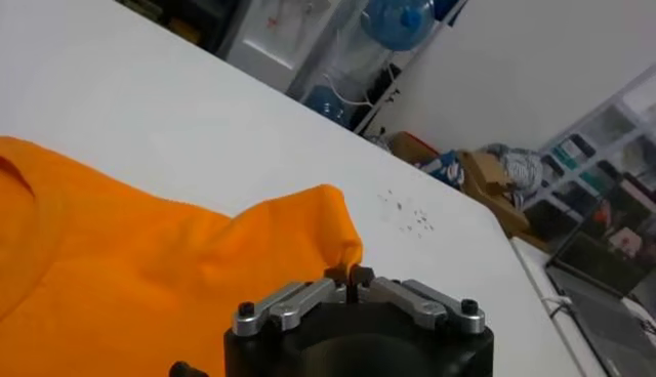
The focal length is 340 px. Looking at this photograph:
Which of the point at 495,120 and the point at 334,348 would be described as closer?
the point at 334,348

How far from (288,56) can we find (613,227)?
128.2 centimetres

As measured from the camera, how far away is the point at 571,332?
609mm

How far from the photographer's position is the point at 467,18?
1.729m

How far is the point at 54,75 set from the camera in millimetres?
320

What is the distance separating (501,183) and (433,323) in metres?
2.072

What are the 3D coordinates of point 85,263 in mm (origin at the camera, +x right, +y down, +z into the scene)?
(-168, 48, 231)

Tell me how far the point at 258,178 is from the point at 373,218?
7.00 inches

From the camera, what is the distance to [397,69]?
1720 mm

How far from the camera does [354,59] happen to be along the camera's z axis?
183.9 centimetres

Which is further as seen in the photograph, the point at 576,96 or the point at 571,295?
the point at 576,96

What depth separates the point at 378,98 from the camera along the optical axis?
1720 mm

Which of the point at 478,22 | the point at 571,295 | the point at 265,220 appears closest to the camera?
the point at 265,220

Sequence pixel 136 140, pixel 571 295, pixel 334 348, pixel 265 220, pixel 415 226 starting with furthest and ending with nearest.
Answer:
1. pixel 571 295
2. pixel 415 226
3. pixel 136 140
4. pixel 265 220
5. pixel 334 348

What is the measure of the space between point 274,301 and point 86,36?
39.6cm

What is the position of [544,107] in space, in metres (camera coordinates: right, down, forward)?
(1.348, -0.541, 2.089)

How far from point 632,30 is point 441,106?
1.031 metres

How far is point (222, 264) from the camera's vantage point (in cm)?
28.0

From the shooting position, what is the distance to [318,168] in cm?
48.0

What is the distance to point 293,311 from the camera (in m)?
0.160

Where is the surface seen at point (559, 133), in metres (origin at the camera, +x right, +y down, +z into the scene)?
(1.531, -0.400, 2.224)

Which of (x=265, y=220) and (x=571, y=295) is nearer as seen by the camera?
(x=265, y=220)

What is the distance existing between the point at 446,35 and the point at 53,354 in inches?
78.61
